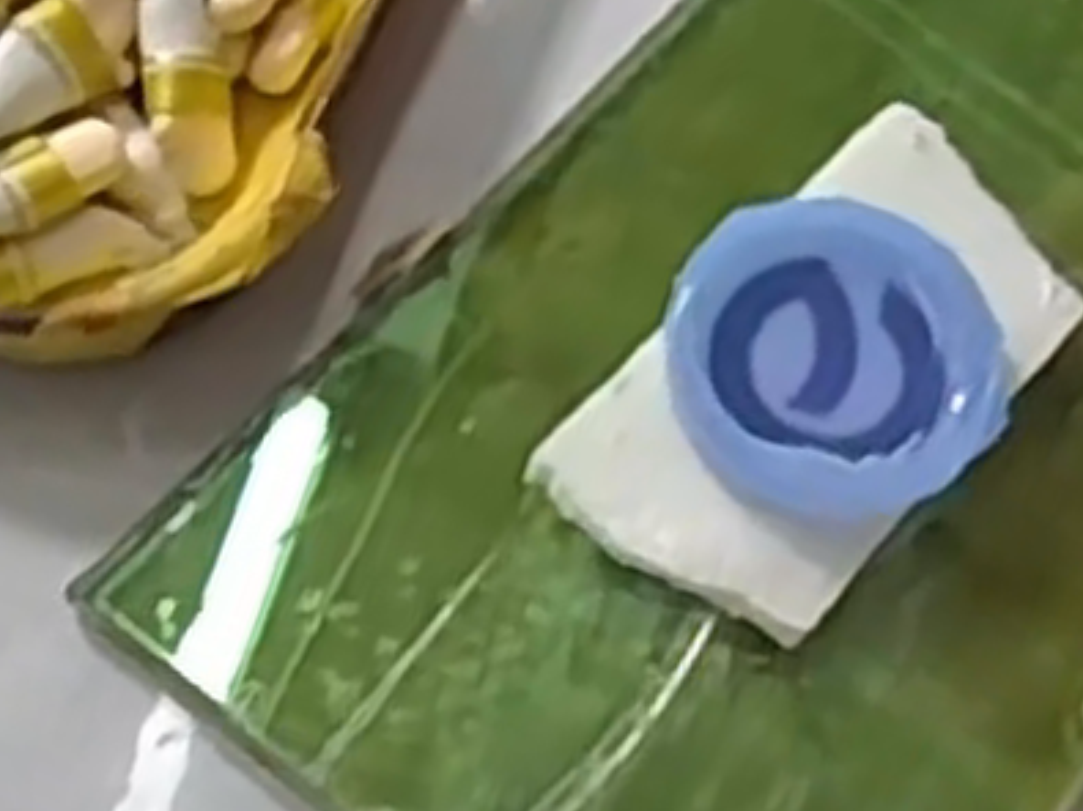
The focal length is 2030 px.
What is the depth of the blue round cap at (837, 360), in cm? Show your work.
Opposite edges: (664, 360), (1009, 360)
True size ~ 2.8 cm
Apparent size = 1009 - 664 = 345 px
Depth = focal length * true size / apparent size = 2030 * 2.8 / 345 = 16.5 cm
